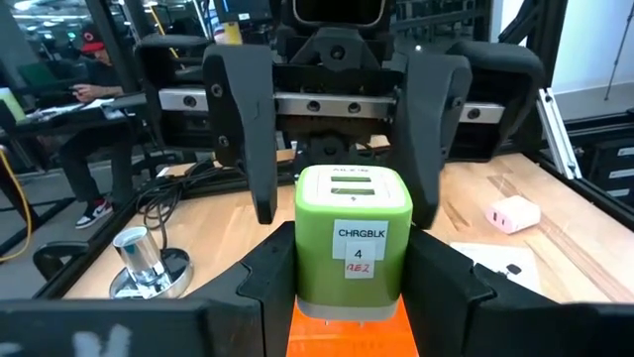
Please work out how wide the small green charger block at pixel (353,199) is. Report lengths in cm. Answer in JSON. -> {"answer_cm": 3.0}
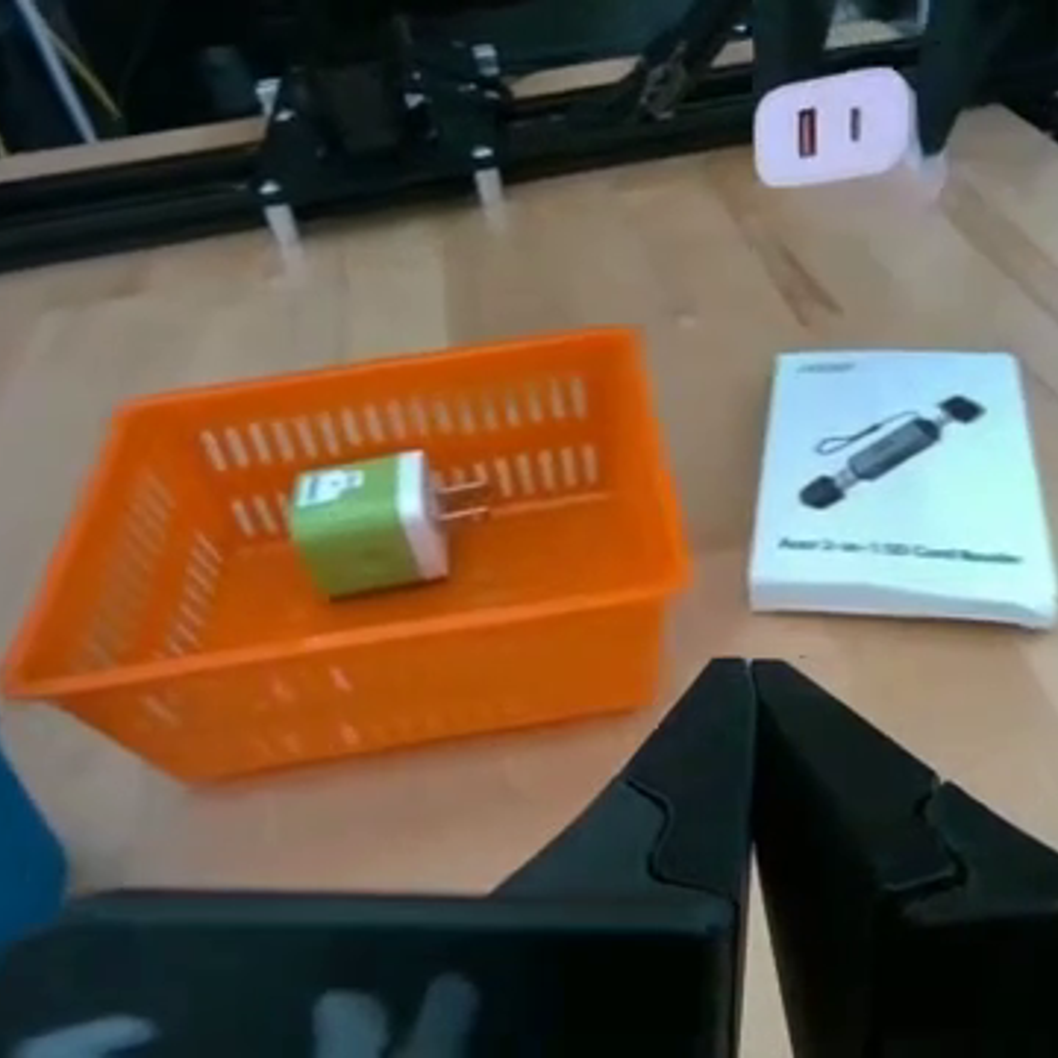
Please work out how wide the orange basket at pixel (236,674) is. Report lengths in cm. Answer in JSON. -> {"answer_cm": 15.1}
